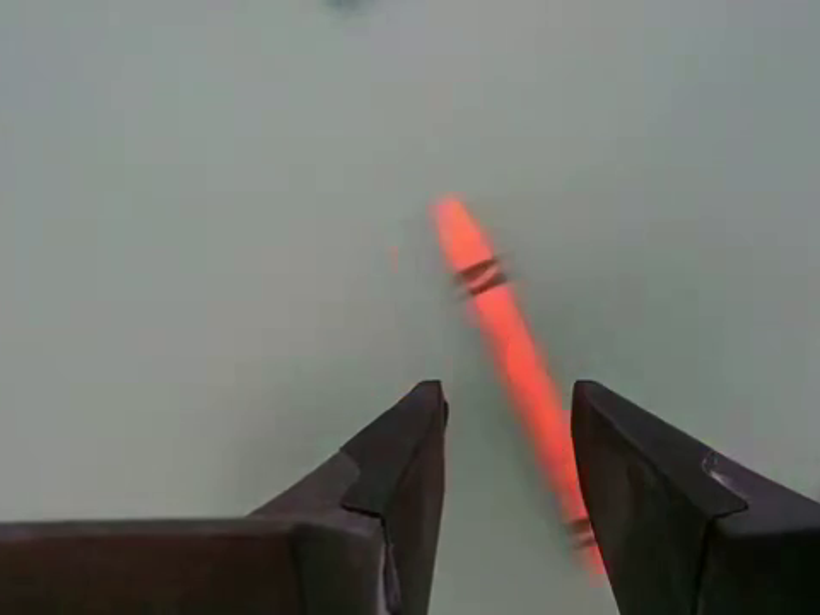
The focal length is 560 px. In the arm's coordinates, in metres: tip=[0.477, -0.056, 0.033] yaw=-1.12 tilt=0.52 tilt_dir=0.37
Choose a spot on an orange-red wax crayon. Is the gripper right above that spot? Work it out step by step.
Orange-red wax crayon: at (513, 368)
Where the gripper would land: (490, 409)
Offset right in the picture ~ 0.006 m
Offset up in the picture ~ 0.010 m
Picture right, in the arm's axes = (cos(yaw), sin(yaw)) = (cos(-1.12), sin(-1.12)) = (0.436, -0.900)
Picture up, in the arm's axes = (-sin(yaw), cos(yaw)) = (0.900, 0.436)
Move = offset right * picture right + offset up * picture up = 0.006 * (0.436, -0.900) + 0.010 * (0.900, 0.436) = (0.012, -0.001) m
Goal = tip + move = (0.477, -0.056) + (0.012, -0.001) = (0.489, -0.057) m
Distance to move = sqrt(0.012**2 + (-0.001)**2) = 0.012 m
Lined up (within 0.02 m)? 0.012 < 0.02, so yes
